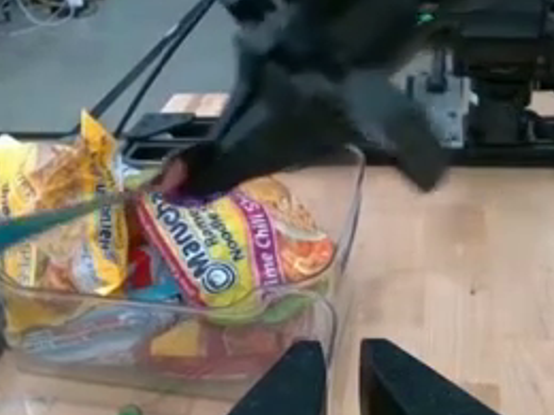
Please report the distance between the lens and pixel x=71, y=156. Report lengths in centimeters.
43.6
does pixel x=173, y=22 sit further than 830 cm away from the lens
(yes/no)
no
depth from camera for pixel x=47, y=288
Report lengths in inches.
16.7
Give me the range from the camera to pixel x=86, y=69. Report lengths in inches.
137.0
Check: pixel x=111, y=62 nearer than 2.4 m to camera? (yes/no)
no
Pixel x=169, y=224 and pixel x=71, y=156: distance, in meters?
0.076
